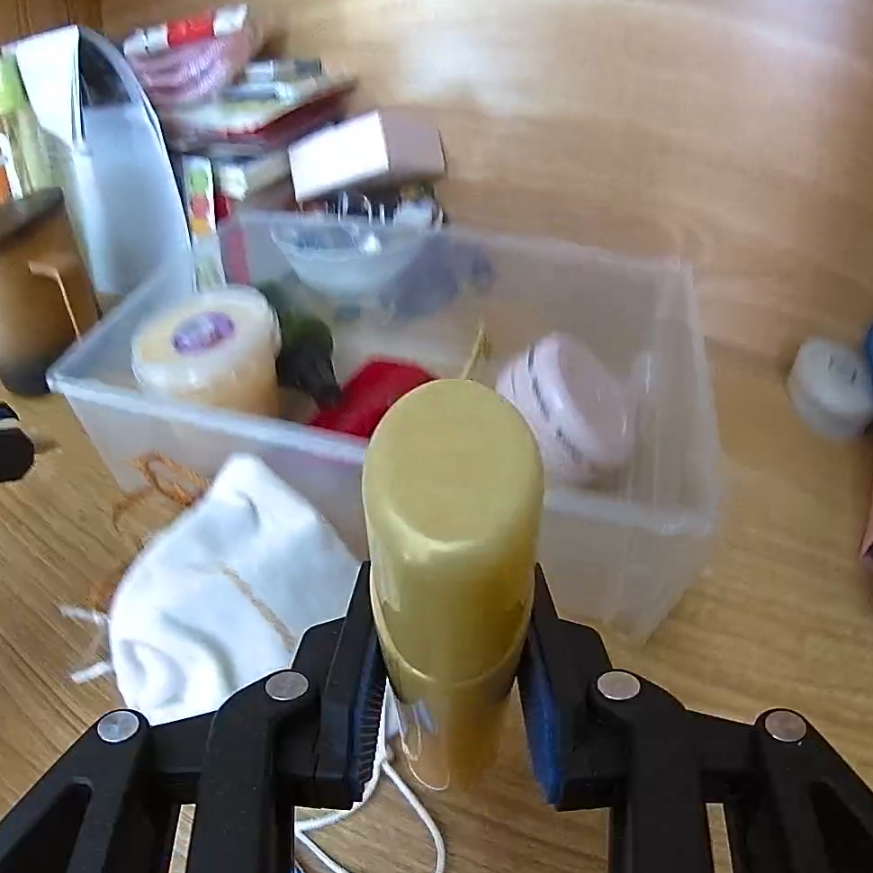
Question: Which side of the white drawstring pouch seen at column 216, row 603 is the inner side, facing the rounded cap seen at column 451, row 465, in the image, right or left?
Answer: right

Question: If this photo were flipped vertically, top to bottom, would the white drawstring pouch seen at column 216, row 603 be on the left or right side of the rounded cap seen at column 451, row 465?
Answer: left

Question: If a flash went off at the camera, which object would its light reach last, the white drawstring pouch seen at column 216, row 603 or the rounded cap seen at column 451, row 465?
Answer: the white drawstring pouch

